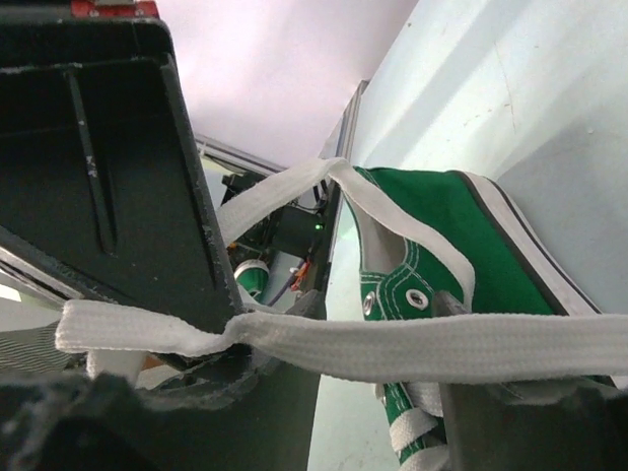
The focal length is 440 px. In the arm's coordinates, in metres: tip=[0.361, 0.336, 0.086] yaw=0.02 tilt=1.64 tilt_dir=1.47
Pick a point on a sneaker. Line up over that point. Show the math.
Sneaker: at (446, 236)
Where the gripper would land: (374, 296)
Offset right in the image ≈ -0.002 m
Offset up in the image ≈ 0.054 m
Image right, in the arm's axes = (cos(yaw), sin(yaw)) = (cos(0.02), sin(0.02)) = (1.000, 0.020)
Image up, in the arm's axes = (-sin(yaw), cos(yaw)) = (-0.020, 1.000)
Move = offset right × image right + offset up × image up = -0.002 × (1.000, 0.020) + 0.054 × (-0.020, 1.000) = (-0.003, 0.054) m
Target = tip + move = (0.361, 0.336) + (-0.003, 0.054) = (0.358, 0.390) m
Distance to move = √((-0.003)² + 0.054²) = 0.054 m
Already lined up (within 0.02 m)? 0.054 ≥ 0.02, so no
